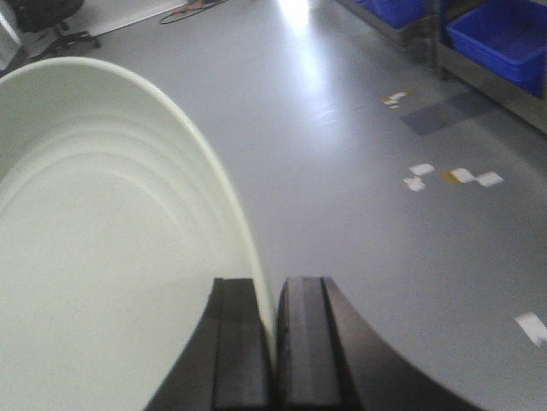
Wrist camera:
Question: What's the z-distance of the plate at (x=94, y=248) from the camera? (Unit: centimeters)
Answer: It's 20.1 centimeters away.

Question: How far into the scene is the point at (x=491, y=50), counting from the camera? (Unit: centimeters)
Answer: Somewhere near 144.6 centimeters.

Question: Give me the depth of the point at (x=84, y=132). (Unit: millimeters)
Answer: Maybe 199 millimeters.

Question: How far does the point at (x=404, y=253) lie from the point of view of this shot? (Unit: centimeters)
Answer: Estimated at 127.0 centimeters.

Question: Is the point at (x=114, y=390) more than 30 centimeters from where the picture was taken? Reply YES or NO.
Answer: NO

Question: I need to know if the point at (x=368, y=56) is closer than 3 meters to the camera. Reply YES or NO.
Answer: YES

